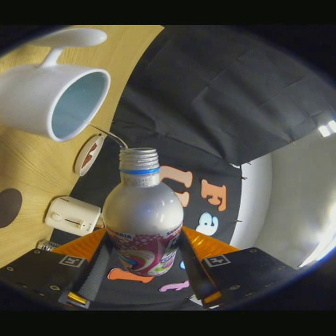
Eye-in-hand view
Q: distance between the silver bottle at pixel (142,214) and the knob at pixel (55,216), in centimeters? It comes to 43.8 cm.
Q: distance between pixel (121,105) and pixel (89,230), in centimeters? It comes to 78.6 cm.
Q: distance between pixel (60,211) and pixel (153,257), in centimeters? It comes to 42.3 cm.
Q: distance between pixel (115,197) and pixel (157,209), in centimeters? It comes to 3.2 cm.
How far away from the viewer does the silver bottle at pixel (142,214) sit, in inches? The camera is 3.6 in from the silver bottle at pixel (142,214).
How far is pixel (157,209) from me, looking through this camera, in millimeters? Somewhere near 97 mm.
